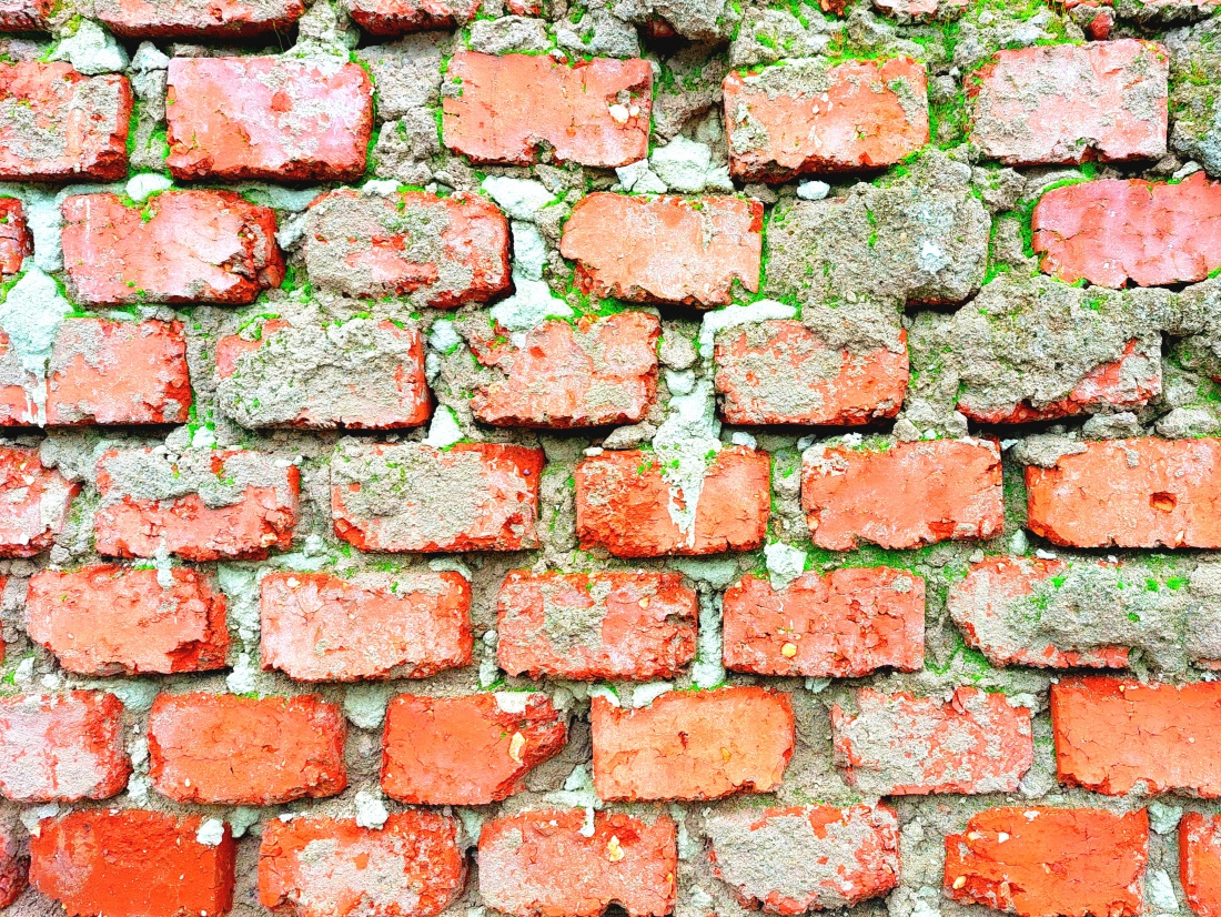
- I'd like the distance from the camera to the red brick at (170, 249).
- ~551 millimetres
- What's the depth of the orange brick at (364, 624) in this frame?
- ~544 millimetres
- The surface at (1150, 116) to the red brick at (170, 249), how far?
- ~576 millimetres
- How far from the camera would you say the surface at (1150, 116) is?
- ~546 millimetres
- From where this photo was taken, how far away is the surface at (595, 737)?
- ~550 millimetres
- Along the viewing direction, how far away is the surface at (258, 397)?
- ~546 millimetres
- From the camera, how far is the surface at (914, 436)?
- ~550 millimetres
